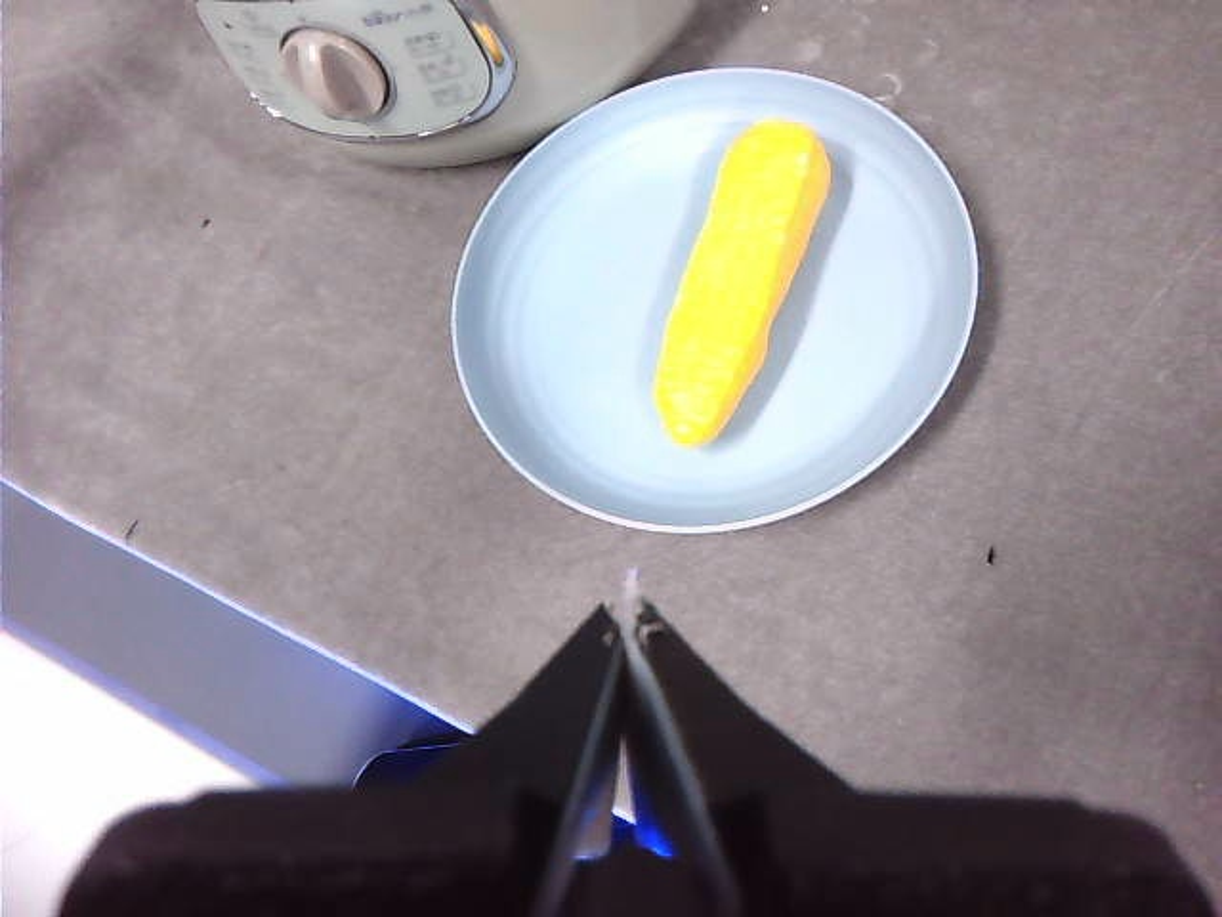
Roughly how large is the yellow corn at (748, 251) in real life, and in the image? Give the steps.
Real size ≈ 13.0 cm
Edge pixels: (684, 444), (792, 122)
Size in the image = √((792 − 684)² + (444 − 122)²) = 340 px
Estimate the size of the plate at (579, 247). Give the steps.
Real size ≈ 20.0 cm
Edge pixels: (455, 300), (974, 300)
Size in the image = 974 − 455 = 519 px
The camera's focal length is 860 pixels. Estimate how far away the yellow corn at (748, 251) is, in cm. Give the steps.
Depth = focal length × real size / size in the image = 860 × 13.0 / 340 = 32.9 cm
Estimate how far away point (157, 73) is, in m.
0.48
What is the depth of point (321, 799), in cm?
5.7
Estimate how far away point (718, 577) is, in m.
0.31
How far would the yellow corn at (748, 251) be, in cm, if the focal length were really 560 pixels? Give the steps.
Depth = focal length × real size / size in the image = 560 × 13.0 / 340 = 21.4 cm
